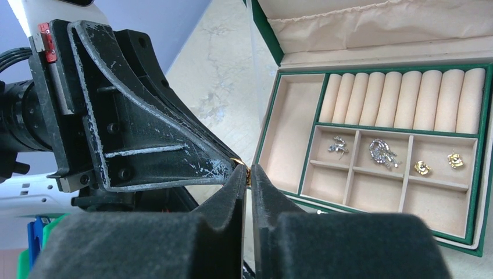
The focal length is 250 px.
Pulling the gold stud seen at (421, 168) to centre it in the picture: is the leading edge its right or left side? left
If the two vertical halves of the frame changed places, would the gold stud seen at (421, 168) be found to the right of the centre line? no
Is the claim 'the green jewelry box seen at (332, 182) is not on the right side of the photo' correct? no
